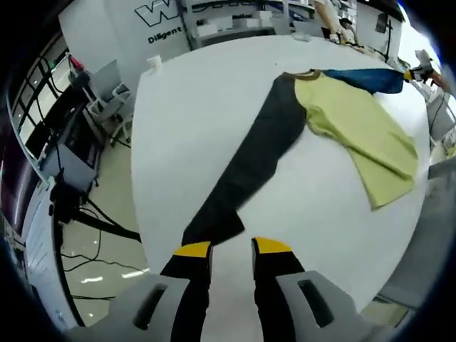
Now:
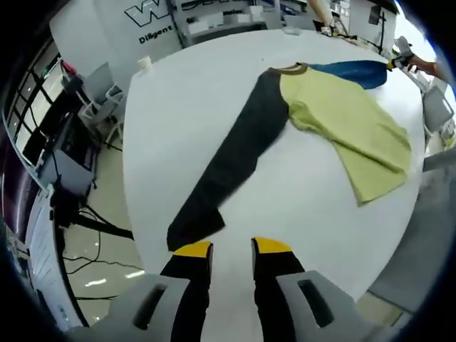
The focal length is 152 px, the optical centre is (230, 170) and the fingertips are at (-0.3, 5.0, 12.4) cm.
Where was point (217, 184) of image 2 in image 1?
[236, 186]
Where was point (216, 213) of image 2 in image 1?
[235, 216]
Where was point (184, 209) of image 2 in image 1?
[201, 211]
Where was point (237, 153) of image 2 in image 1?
[256, 155]
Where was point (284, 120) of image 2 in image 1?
[302, 124]
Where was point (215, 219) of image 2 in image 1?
[234, 223]
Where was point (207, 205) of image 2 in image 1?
[226, 208]
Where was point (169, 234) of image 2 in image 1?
[185, 238]
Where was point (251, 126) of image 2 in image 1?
[268, 129]
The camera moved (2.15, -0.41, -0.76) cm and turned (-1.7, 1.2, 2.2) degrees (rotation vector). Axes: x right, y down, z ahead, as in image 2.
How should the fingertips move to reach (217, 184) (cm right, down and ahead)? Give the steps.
Same point in image 1: (236, 186)
Lens distortion: small
With the camera's turn undone = (236, 186) rotated by (1.7, -1.2, -2.2) degrees = (233, 181)
Parallax in x = 233 − 217 = 16 px
Pixels from centre = 233 − 230 = 3 px
Depth = (focal length × move right − pixels from centre × move ahead) / parallax = (152 × 2.15 − 3 × (-0.76)) / 16 = (326.8 − (-2.28)) / 16 = 329.08 / 16 = 20.6 cm
Right of the camera = (x − centre x) × depth / focal length = (217 − 230) × 20.6 / 152 = -1.8 cm
Down from the camera = (y − centre y) × depth / focal length = (184 − 170) × 20.6 / 152 = 1.9 cm
Offset = (right, down, depth) − fingertips = (-1.8, 1.9, 20.6) − (-0.3, 5.0, 12.4) = (-1.5, -3.1, 8.2) cm
Would closing now pinch that exact spot? no
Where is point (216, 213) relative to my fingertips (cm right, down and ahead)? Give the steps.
Same point in image 1: (235, 216)
Lens distortion: too large to triangulate
Estimated depth ≈ 18.9 cm
Right of the camera ≈ -1.9 cm
Down from the camera ≈ 5.6 cm
Offset = (right, down, depth) − fingertips = (-1.9, 5.6, 18.9) − (-0.3, 5.0, 12.4) = (-1.6, 0.6, 6.5) cm
Would closing now pinch that exact spot? no
